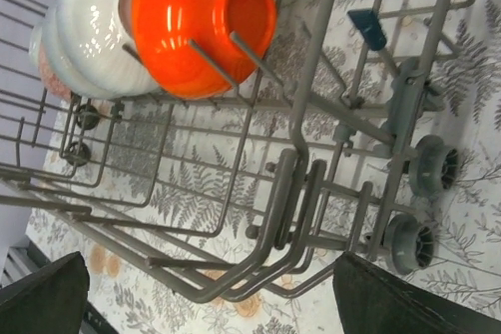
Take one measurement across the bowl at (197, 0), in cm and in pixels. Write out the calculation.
Physical size: about 9.6 cm
Edge pixels: (133, 30), (273, 30)
Apparent size = 273 - 133 = 140 px
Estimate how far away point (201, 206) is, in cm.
41.7
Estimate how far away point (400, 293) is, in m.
0.102
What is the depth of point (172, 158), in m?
0.452
